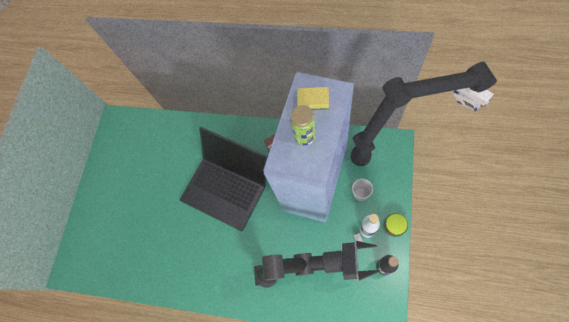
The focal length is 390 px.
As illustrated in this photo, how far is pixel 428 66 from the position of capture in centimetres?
238.4

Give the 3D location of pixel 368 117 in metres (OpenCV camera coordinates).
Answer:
(0.471, -0.242, 2.157)

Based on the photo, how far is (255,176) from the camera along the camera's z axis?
5.133 ft

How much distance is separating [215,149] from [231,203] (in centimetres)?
23.1

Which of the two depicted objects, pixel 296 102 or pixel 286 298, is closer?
pixel 296 102

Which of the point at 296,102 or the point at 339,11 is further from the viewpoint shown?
the point at 339,11

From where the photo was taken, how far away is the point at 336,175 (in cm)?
156.7

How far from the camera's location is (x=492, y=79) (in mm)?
1141

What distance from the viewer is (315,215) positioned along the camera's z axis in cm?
143.7

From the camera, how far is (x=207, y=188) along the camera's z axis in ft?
5.283

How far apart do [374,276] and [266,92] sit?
3.569 ft

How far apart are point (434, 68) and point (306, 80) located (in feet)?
4.965

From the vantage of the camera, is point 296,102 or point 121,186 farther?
point 121,186

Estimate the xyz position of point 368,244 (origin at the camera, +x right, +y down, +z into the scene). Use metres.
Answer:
(0.274, 0.274, 1.268)

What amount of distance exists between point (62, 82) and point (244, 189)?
0.841m

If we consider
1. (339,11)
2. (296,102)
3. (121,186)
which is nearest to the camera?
(296,102)

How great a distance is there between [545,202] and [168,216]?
75.32 inches

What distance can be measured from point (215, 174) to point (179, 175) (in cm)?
16.1

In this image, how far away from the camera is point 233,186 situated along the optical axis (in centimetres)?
160.1

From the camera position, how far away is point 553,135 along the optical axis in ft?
7.075

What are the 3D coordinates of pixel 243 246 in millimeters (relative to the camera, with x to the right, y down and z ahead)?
(-163, 338, 1527)

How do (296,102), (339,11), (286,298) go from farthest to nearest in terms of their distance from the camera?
(339,11), (286,298), (296,102)

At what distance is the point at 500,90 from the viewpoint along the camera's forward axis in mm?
2279
